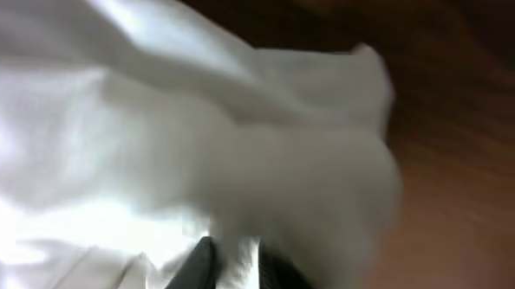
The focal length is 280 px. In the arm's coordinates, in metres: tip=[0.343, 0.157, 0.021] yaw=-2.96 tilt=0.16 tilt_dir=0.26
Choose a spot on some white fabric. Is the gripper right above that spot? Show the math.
White fabric: at (67, 60)
Going straight down, the gripper lands at: (238, 240)
Gap right in the image: about -0.067 m
Gap up in the image: about 0.059 m
Image right, in the arm's axes = (cos(yaw), sin(yaw)) = (cos(-2.96), sin(-2.96)) = (-0.984, -0.181)
Image up, in the arm's axes = (-sin(yaw), cos(yaw)) = (0.181, -0.984)
Move = gap right * image right + gap up * image up = -0.067 * (-0.984, -0.181) + 0.059 * (0.181, -0.984) = (0.077, -0.046) m
Goal = tip + move = (0.343, 0.157) + (0.077, -0.046) = (0.420, 0.111) m
Distance to move = sqrt(0.077^2 + (-0.046)^2) = 0.090 m
Lined up (within 0.02 m)? 0.090 >= 0.02, so no
